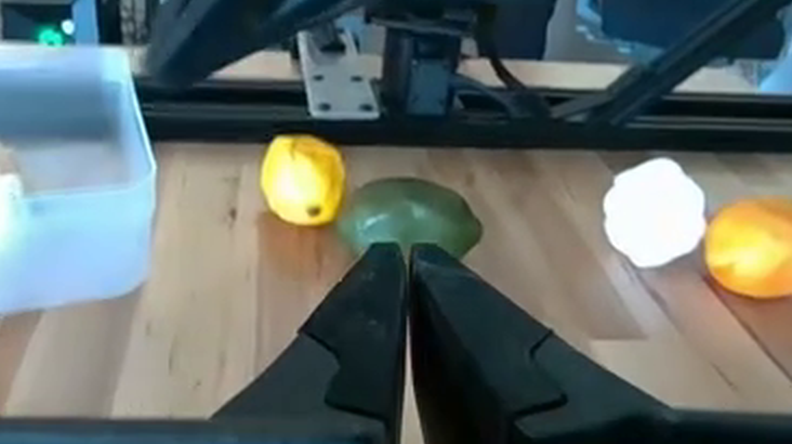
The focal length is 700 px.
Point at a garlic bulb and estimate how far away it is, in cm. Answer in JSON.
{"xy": [656, 202], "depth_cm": 38.8}
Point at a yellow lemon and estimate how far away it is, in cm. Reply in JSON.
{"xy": [301, 170], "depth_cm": 39.7}
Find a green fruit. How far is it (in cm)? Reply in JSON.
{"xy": [407, 213], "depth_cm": 35.9}
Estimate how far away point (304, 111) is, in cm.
51.2
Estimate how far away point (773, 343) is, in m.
0.352
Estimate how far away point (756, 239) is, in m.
0.370
